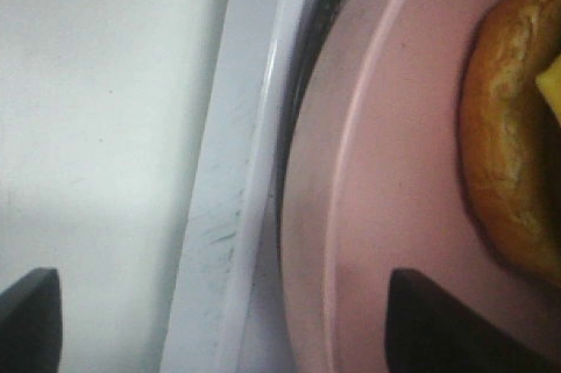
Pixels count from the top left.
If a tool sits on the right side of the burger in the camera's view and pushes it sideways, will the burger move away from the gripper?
no
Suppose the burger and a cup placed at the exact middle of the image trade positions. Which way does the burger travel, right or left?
left
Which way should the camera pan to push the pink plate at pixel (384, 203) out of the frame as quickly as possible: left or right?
left
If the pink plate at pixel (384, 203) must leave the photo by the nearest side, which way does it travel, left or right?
right
